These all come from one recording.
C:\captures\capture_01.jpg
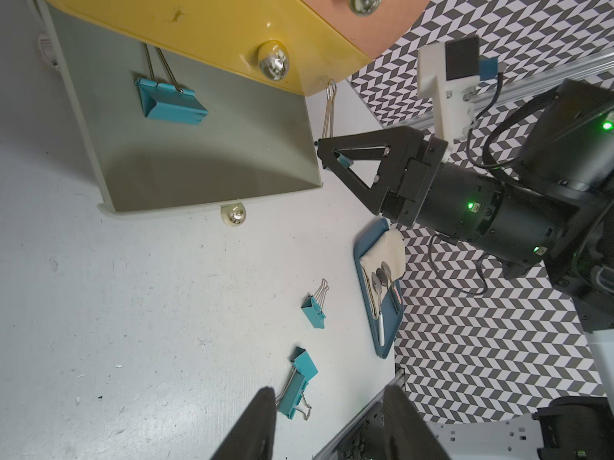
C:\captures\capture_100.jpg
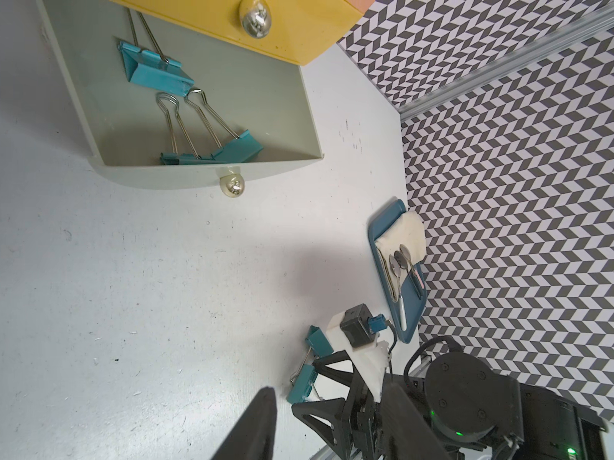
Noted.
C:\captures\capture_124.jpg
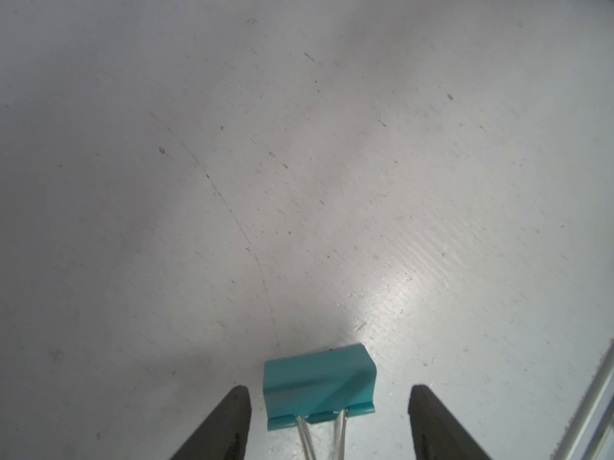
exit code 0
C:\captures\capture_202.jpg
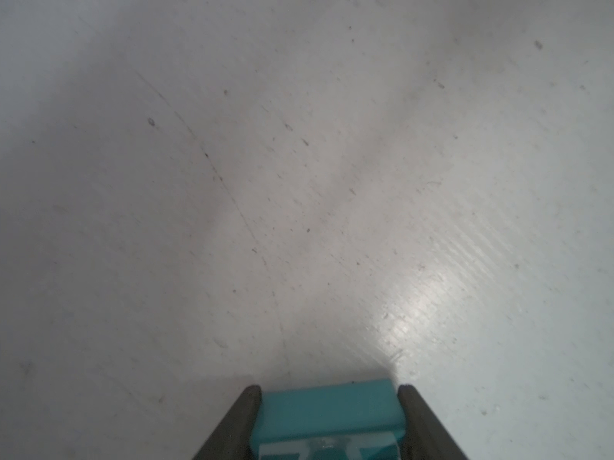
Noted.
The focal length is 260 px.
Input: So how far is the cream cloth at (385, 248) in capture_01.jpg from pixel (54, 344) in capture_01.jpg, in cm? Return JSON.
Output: {"answer_cm": 63.6}
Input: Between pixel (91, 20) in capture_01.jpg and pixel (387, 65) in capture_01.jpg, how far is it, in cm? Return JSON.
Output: {"answer_cm": 64.4}
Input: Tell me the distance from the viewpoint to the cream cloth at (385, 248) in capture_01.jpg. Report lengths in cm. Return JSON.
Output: {"answer_cm": 68.6}
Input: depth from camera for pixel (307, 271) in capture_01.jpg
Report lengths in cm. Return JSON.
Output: {"answer_cm": 44.2}
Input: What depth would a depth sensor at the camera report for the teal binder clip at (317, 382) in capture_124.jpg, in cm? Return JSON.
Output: {"answer_cm": 10.3}
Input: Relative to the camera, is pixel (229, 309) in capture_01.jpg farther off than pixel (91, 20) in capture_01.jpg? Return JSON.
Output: {"answer": true}
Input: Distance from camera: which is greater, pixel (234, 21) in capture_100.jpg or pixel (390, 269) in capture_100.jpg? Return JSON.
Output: {"answer": "pixel (390, 269) in capture_100.jpg"}
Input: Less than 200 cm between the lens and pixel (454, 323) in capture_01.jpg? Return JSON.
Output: {"answer": true}
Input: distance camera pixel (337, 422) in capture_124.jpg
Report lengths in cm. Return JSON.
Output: {"answer_cm": 11.7}
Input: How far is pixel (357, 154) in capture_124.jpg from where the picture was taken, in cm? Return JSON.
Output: {"answer_cm": 13.3}
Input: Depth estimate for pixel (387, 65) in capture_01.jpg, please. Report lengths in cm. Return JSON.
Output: {"answer_cm": 63.8}
